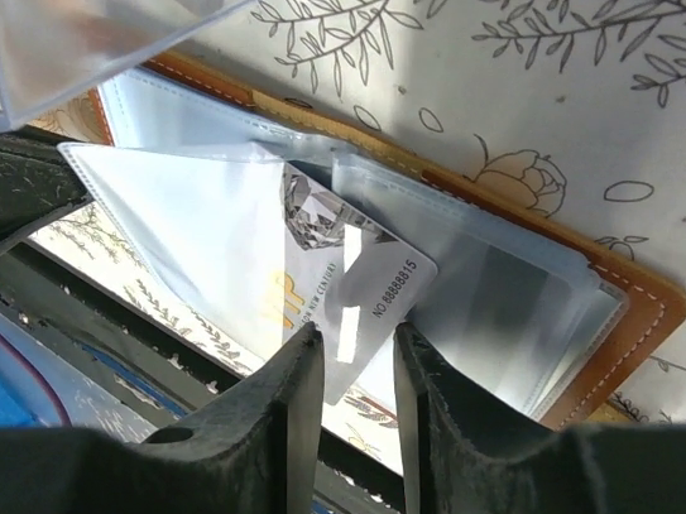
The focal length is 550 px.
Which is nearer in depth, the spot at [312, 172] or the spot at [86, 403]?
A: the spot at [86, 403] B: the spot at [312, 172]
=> B
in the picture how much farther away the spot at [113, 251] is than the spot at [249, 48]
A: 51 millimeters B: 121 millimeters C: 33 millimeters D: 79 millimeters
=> B
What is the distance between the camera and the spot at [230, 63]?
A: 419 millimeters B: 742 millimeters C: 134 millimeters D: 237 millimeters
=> C
